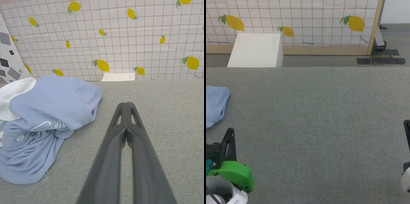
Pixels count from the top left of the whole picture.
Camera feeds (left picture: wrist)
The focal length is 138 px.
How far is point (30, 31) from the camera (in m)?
0.836
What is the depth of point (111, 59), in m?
0.903
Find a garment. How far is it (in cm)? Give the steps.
Pixel: (45, 121)
Endpoints: (0, 88), (62, 143)
Size in pixels = sqrt((62 - 0)**2 + (143 - 88)**2) = 83 px
Actual size ~ 14.3 cm
Depth = focal length * actual size / size in pixels = 138 * 14.3 / 83 = 23.8 cm
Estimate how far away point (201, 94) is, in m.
0.346
